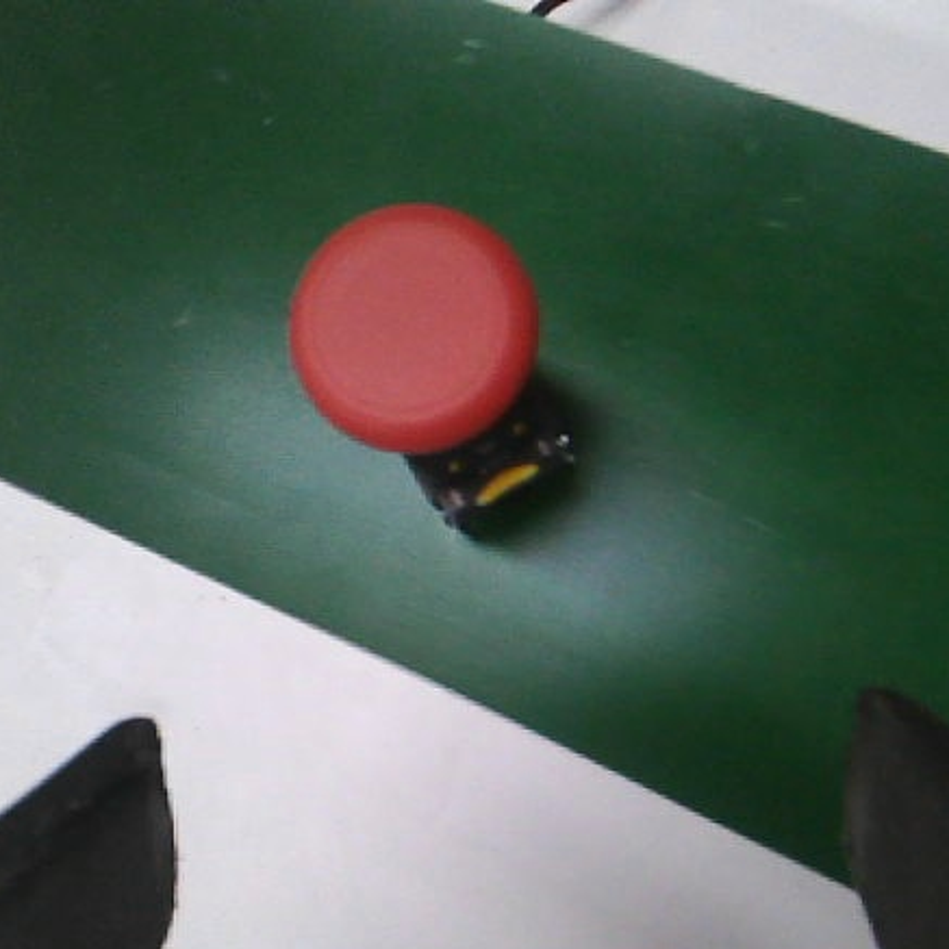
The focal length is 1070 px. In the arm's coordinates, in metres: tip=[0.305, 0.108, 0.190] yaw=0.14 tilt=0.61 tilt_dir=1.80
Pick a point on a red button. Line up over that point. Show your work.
Red button: pixel (413, 305)
Spot straight below the gripper: (563, 776)
Offset right in the picture ≈ -0.016 m
Offset up in the picture ≈ 0.072 m
Picture right, in the arm's axes = (cos(yaw), sin(yaw)) = (cos(0.14), sin(0.14)) = (0.990, 0.140)
Picture up, in the arm's axes = (-sin(yaw), cos(yaw)) = (-0.140, 0.990)
Move = offset right × picture right + offset up × picture up = -0.016 × (0.990, 0.140) + 0.072 × (-0.140, 0.990) = (-0.026, 0.069) m
Target = tip + move = (0.305, 0.108) + (-0.026, 0.069) = (0.279, 0.177) m
Distance to move = √((-0.026)² + 0.069²) = 0.074 m
Lined up to begin with (within 0.02 m)? 0.074 ≥ 0.02, so no
